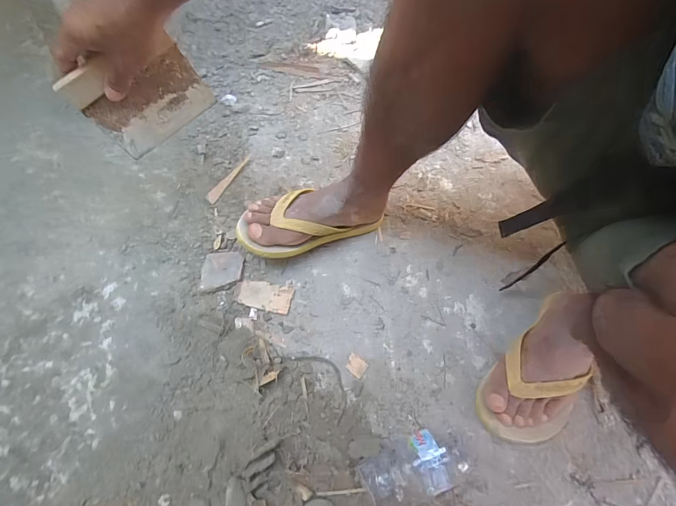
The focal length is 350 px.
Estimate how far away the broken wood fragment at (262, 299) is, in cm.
51.6
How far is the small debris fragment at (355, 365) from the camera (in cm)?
47.9
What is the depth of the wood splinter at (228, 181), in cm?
61.2
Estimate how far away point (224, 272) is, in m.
0.52
